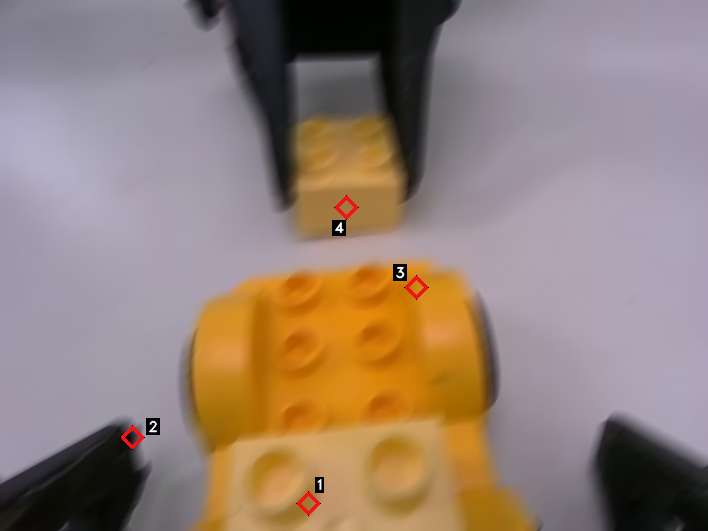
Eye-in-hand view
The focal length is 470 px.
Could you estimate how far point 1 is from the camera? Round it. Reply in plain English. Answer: About 6 centimeters.
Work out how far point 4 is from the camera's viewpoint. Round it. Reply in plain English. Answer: Around 14 centimeters.
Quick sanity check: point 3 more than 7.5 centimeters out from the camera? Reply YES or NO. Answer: YES
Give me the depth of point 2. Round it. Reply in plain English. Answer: Estimated at 10 centimeters.
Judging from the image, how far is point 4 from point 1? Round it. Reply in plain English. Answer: Looks like 9 centimeters.
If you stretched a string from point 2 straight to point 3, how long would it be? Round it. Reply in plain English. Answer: 7 centimeters or so.
